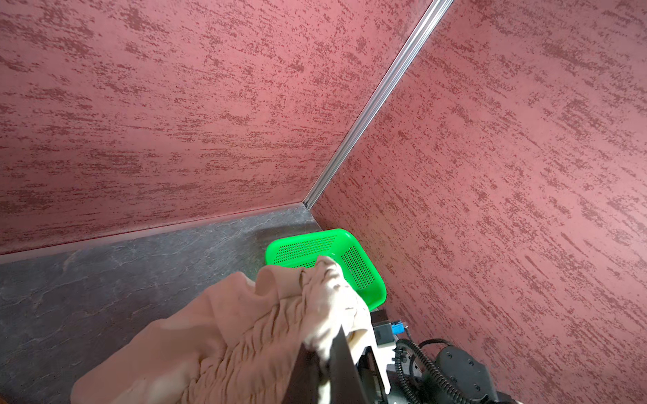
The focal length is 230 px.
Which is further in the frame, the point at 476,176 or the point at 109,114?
the point at 476,176

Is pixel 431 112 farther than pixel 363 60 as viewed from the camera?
Yes

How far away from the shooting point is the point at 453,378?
0.28 metres

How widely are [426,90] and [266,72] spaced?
0.48 metres

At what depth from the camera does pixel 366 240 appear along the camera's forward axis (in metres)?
0.88

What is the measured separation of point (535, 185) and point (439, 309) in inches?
16.59

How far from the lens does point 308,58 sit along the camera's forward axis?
508 millimetres

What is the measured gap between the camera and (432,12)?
634 millimetres

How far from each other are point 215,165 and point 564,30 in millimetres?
834

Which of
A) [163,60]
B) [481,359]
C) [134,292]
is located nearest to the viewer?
[163,60]

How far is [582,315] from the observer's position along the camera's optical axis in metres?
0.54

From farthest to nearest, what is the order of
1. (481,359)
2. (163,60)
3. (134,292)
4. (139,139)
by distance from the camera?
(481,359)
(134,292)
(139,139)
(163,60)

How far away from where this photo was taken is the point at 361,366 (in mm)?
338

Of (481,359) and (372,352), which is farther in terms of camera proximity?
(481,359)

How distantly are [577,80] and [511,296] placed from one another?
1.624 feet

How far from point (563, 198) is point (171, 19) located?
82.8 centimetres

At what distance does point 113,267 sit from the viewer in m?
0.48

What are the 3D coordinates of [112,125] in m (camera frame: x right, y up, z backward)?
(-0.342, 0.116, -0.375)

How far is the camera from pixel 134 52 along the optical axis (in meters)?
0.33

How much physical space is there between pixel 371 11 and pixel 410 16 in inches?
6.30

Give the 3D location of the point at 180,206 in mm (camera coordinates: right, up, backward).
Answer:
(-368, -12, -598)

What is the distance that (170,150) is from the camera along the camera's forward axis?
46.6cm

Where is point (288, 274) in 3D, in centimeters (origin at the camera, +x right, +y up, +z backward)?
(-1.9, -3.6, -12.3)
